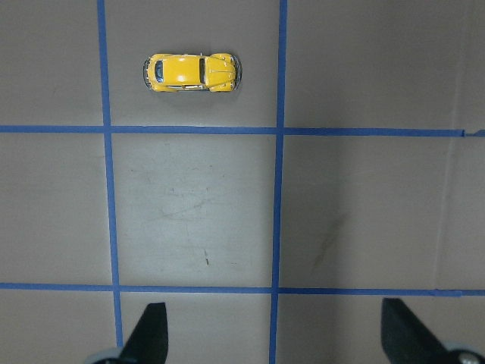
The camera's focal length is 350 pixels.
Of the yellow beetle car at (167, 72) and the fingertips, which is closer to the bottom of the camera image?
the fingertips
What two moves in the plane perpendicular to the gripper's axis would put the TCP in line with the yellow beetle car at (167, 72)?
left: 11.0 cm; up: 16.3 cm
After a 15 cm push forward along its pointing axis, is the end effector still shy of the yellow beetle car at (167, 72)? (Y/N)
Y
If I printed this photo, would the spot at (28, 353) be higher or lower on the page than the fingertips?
lower
